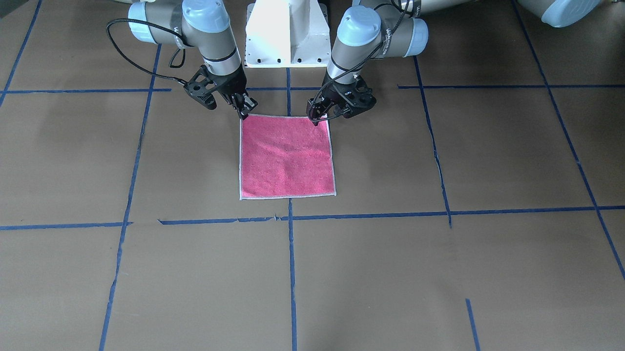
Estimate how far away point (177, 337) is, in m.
0.72
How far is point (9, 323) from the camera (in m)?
0.72
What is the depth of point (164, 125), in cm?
92.6
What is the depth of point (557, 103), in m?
1.02
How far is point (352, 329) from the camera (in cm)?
73.4
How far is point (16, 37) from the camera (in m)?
1.02
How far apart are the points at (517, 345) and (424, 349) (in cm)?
20.9
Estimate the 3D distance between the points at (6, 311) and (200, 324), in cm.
41.8
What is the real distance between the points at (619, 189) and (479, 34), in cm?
61.8
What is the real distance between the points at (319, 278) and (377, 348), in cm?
19.2
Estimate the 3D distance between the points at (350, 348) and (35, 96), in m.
1.06
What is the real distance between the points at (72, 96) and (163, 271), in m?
0.59
